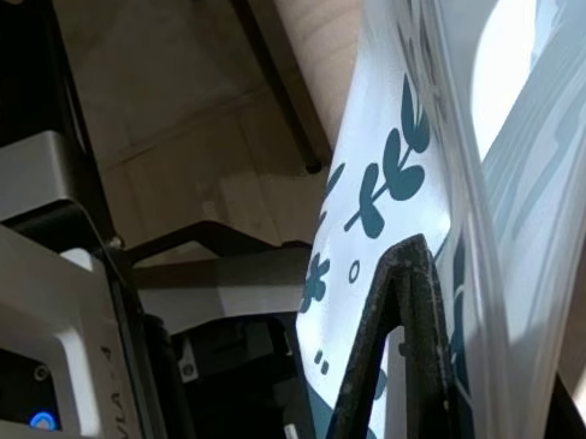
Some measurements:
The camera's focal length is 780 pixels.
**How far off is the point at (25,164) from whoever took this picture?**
53.7cm

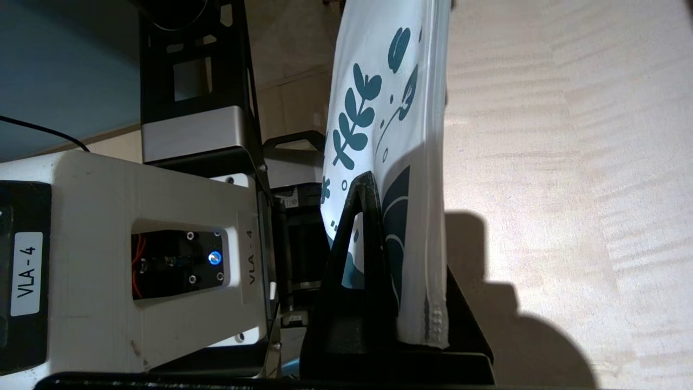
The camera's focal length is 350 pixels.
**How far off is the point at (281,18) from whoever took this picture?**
130.6cm

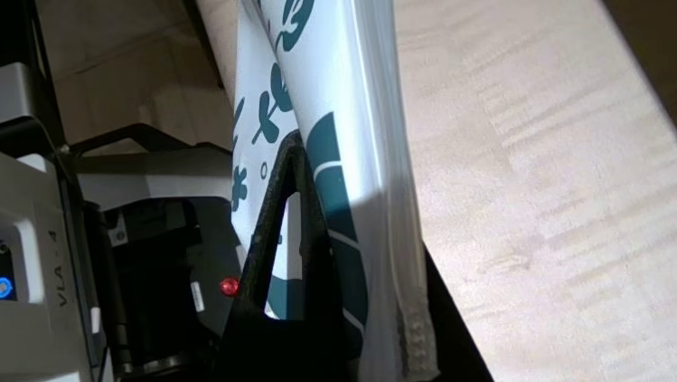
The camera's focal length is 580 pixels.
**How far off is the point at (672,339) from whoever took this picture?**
29.1cm

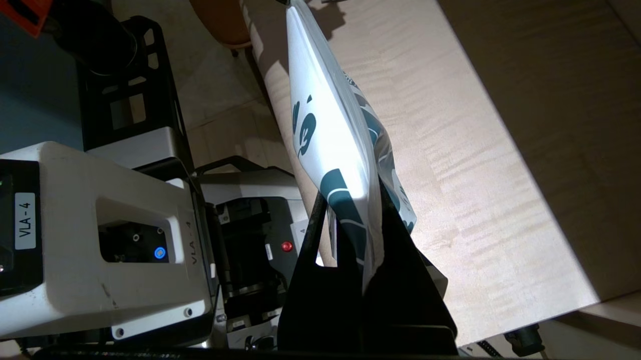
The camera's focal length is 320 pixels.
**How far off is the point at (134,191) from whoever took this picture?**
35.3cm

